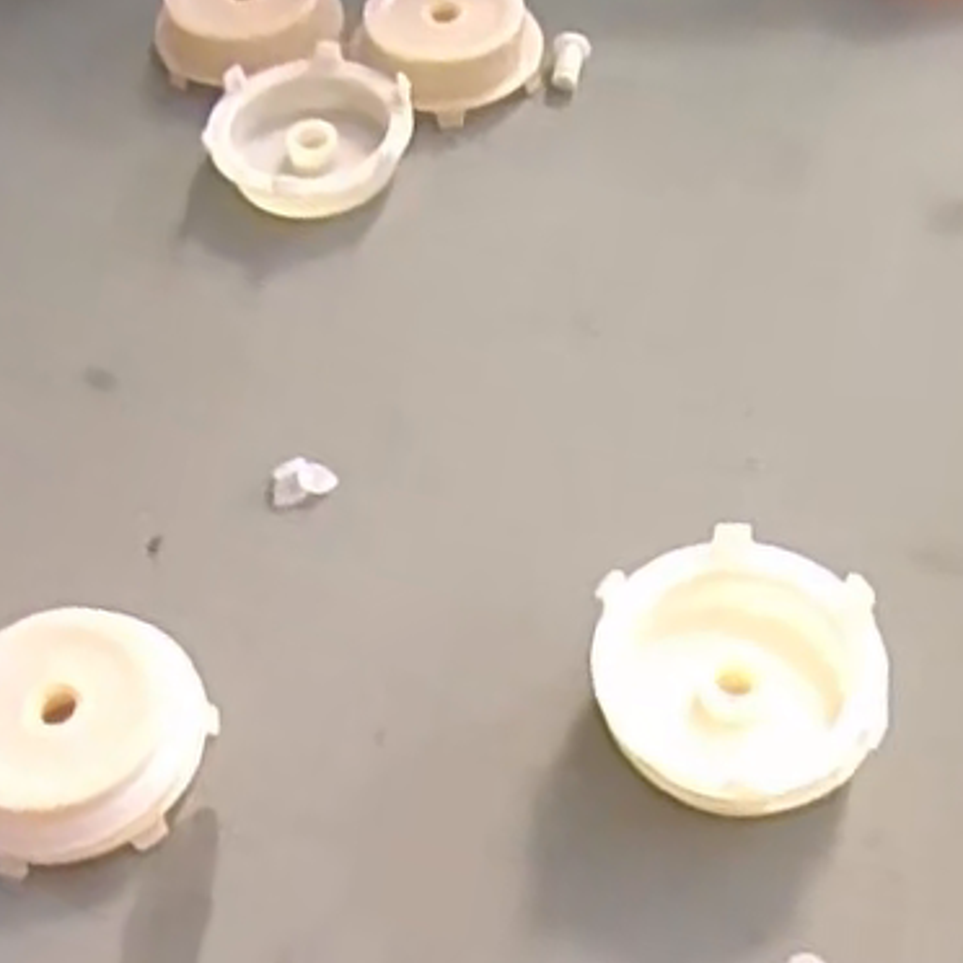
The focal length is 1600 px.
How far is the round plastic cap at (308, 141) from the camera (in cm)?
46.8
